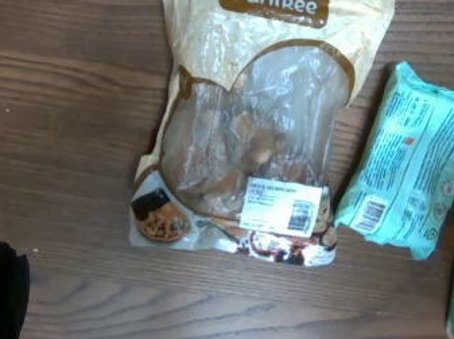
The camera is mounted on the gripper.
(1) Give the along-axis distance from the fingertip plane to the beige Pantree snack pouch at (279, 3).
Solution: About 21.2 cm.
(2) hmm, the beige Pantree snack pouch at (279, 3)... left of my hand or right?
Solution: Right.
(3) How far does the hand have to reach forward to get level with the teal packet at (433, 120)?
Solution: About 19.0 cm.
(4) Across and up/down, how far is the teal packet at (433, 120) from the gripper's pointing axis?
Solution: 13.4 cm right / 6.0 cm down.
